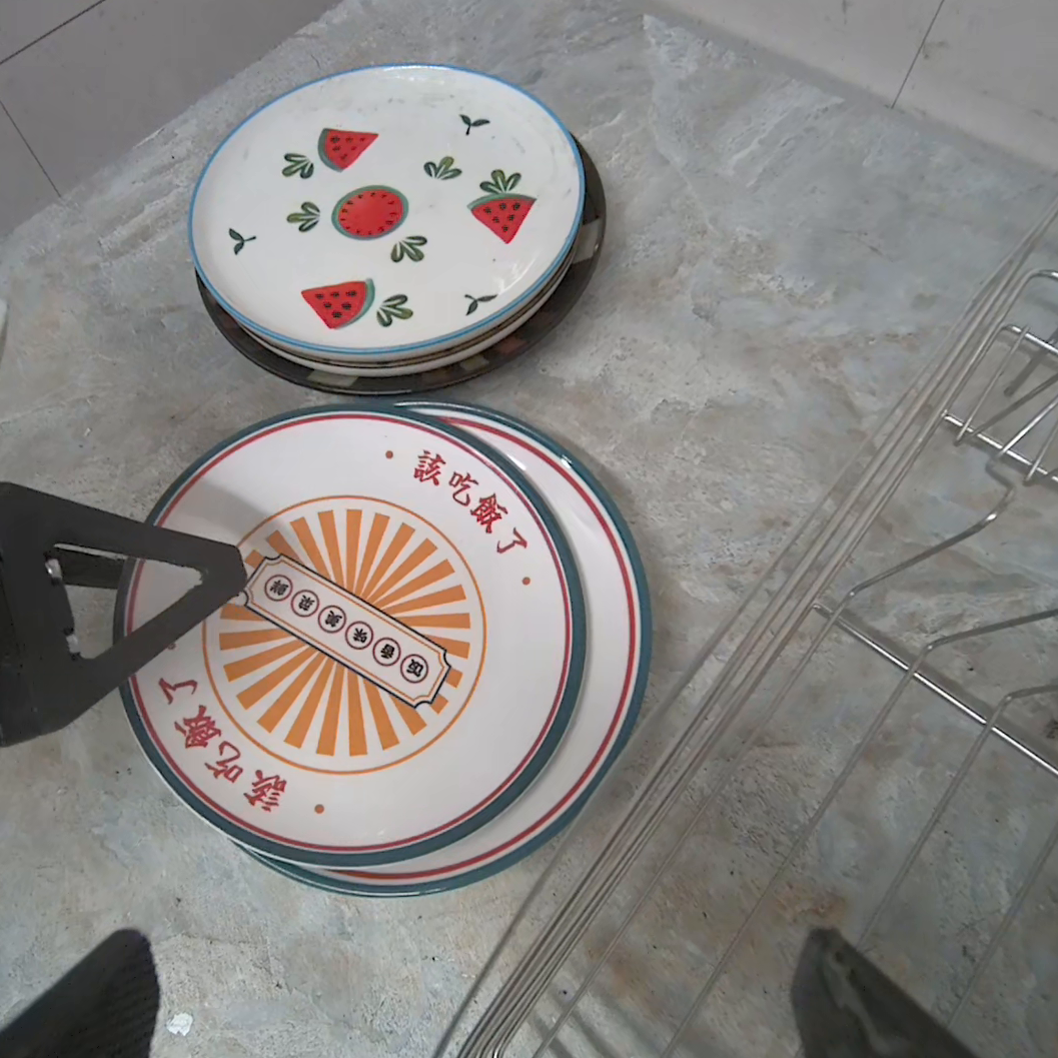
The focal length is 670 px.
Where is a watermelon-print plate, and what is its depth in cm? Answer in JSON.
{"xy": [387, 203], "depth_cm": 36.5}
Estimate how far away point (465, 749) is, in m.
0.256
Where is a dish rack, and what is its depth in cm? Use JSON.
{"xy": [855, 783], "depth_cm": 26.1}
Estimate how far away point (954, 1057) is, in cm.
6.8
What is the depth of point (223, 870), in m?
0.267
